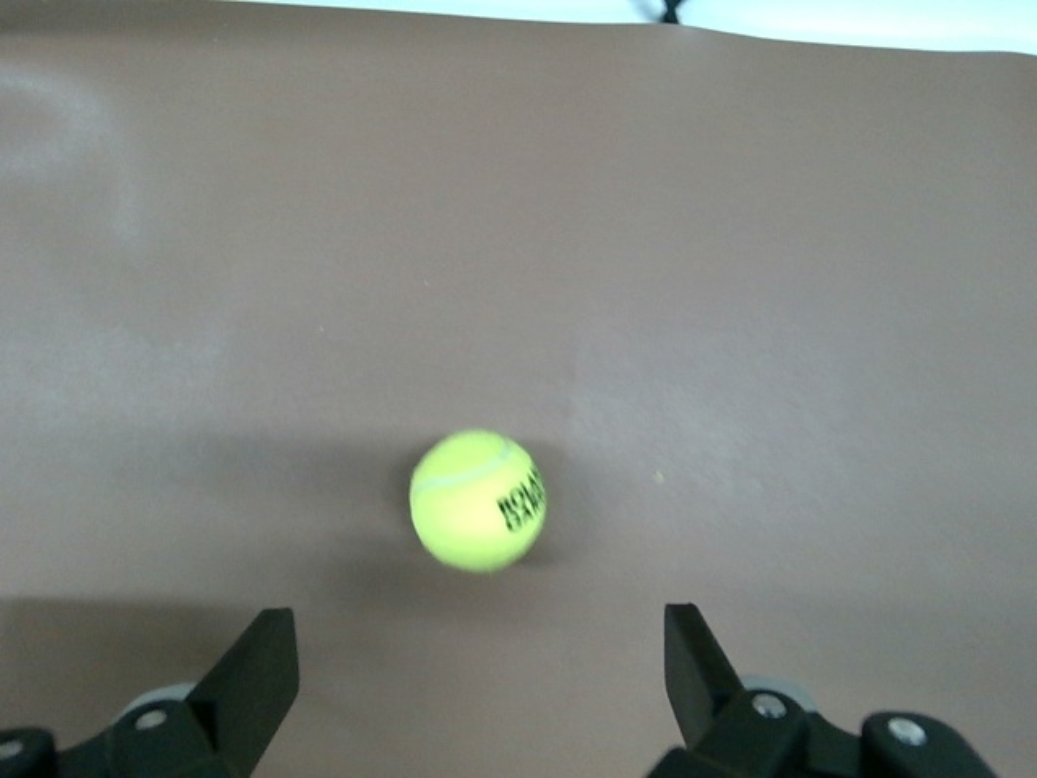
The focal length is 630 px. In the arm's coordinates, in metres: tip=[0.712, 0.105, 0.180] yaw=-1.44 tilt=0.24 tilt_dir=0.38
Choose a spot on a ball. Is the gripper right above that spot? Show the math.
Ball: pixel (478, 501)
Spot straight below the gripper: (515, 550)
Gap right in the picture ≈ -0.015 m
Gap up in the picture ≈ 0.024 m
Picture right, in the arm's axes = (cos(yaw), sin(yaw)) = (cos(-1.44), sin(-1.44)) = (0.130, -0.991)
Picture up, in the arm's axes = (-sin(yaw), cos(yaw)) = (0.991, 0.130)
Move = gap right * picture right + gap up * picture up = -0.015 * (0.130, -0.991) + 0.024 * (0.991, 0.130) = (0.022, 0.018) m
New position = tip + move = (0.712, 0.105) + (0.022, 0.018) = (0.734, 0.123) m
Distance to move = sqrt(0.022^2 + 0.018^2) = 0.028 m
Lined up (within 0.02 m)? 0.028 >= 0.02, so no
